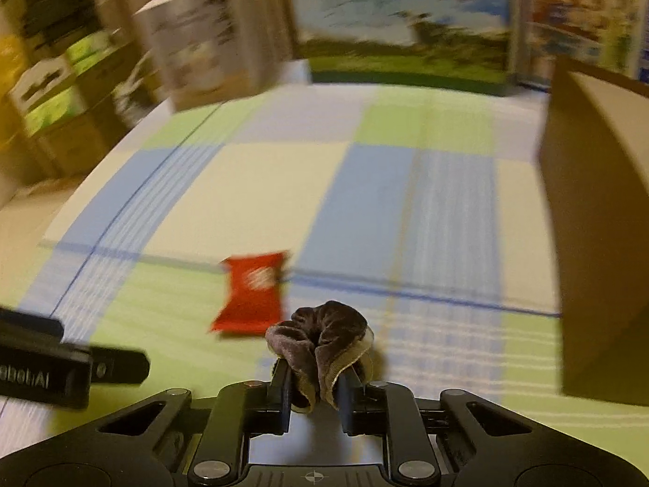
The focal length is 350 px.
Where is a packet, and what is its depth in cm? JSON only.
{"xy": [251, 296], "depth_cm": 21.9}
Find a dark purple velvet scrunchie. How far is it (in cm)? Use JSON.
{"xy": [322, 335], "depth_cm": 13.9}
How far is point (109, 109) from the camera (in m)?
0.883
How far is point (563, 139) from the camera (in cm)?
19.6
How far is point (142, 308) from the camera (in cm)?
24.7
